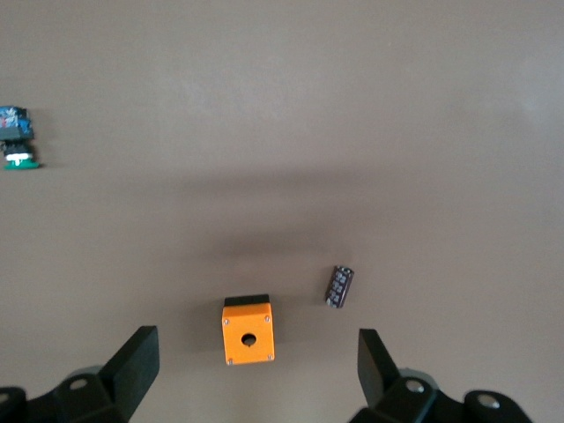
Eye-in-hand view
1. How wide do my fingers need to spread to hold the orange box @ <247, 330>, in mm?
75
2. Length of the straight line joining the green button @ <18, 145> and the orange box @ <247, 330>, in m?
0.392
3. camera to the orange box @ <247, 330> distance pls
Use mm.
494
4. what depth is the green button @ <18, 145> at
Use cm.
43.5
